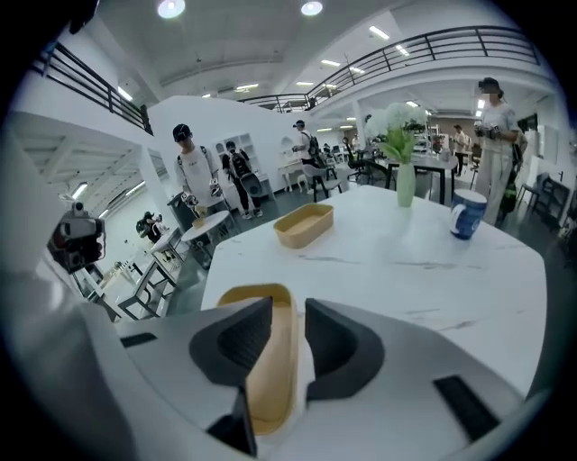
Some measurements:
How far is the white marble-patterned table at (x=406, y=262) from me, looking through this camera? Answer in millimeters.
Roughly 196 millimeters.

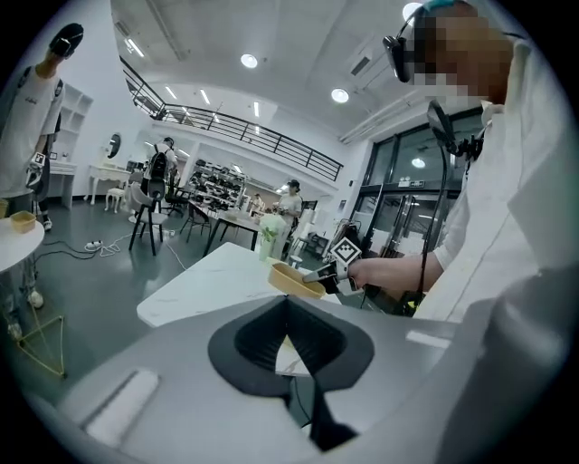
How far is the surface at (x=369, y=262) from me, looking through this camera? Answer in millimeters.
Roughly 344 millimeters.

